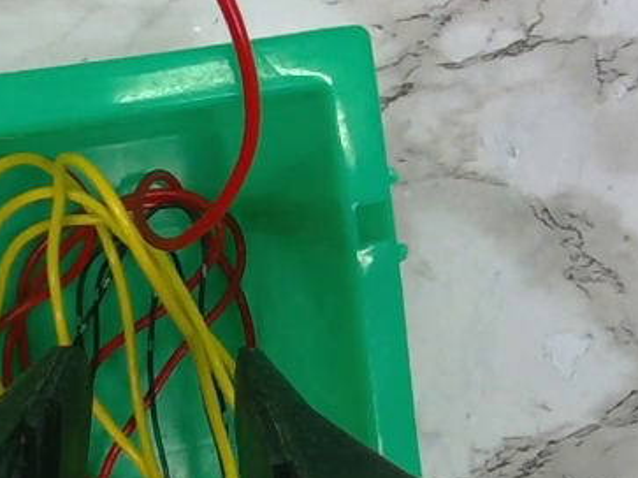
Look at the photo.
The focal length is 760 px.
pixel (477,48) distance from pixel (148,2) (cm): 9.7
nearest pick (pixel (218,167), pixel (510,262)): pixel (218,167)
depth reading for pixel (148,2) (cm): 20.1
camera range to pixel (285,422) (cm): 10.3
pixel (218,167)–pixel (510,262) distance (cm): 9.8
